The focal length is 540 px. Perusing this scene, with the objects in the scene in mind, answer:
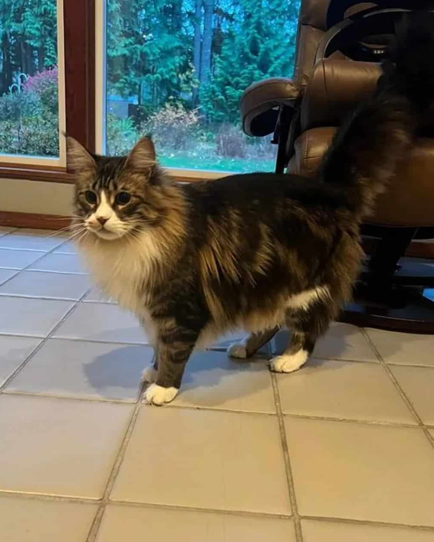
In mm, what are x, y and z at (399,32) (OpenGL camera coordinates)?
(457, 597, -1340)

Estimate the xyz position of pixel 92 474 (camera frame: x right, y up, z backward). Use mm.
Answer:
(-226, -368, -979)

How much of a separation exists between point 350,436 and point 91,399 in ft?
1.90

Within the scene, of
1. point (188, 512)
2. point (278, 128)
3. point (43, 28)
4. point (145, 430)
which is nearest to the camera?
point (188, 512)

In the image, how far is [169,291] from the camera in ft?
3.92

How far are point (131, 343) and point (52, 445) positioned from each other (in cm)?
53

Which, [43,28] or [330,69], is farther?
[43,28]

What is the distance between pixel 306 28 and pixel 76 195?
145 centimetres

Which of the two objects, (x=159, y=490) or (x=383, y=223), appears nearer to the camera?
(x=159, y=490)

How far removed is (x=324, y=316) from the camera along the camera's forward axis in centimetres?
141

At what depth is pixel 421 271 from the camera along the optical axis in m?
2.18

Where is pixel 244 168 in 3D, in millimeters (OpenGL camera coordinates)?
(159, 583, -3063)

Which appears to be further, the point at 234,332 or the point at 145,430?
the point at 234,332

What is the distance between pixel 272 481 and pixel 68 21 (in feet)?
8.09

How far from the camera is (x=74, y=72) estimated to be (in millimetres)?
2713

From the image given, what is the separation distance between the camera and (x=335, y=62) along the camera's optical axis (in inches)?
54.4

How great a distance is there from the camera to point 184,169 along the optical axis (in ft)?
9.69

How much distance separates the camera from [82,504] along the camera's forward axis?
0.90 m

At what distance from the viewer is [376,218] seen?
58.8 inches

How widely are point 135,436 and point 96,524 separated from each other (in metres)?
0.25

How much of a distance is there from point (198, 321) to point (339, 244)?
1.39 ft

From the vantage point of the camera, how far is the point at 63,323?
1666mm

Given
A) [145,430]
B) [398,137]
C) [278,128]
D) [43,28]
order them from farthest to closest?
[43,28] → [278,128] → [398,137] → [145,430]
